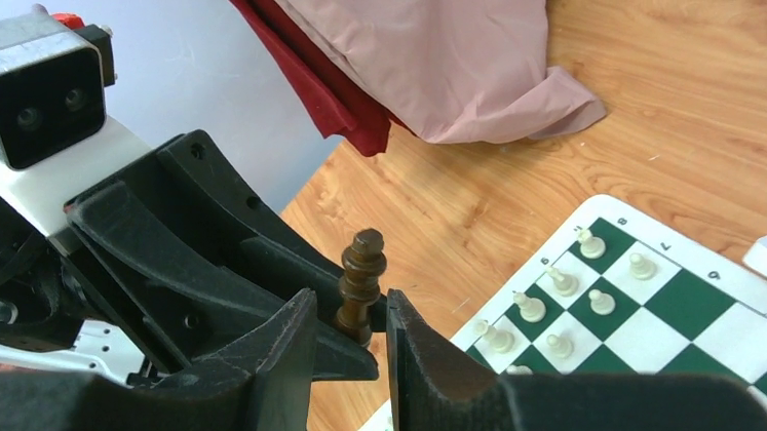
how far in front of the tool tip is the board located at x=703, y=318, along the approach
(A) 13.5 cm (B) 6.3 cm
(B) 6.3 cm
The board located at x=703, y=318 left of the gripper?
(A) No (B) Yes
(A) No
